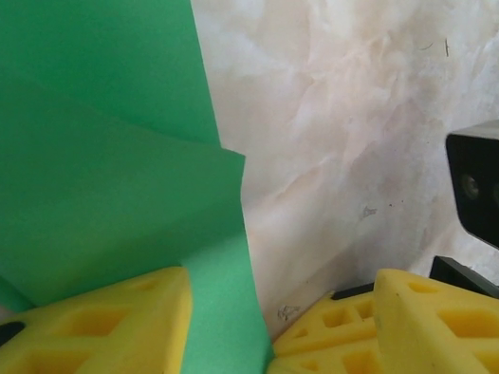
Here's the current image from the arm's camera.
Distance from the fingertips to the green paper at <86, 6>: 7.5 centimetres.
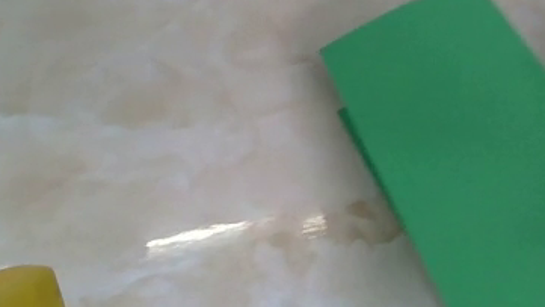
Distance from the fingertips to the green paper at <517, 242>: 12.5 centimetres.
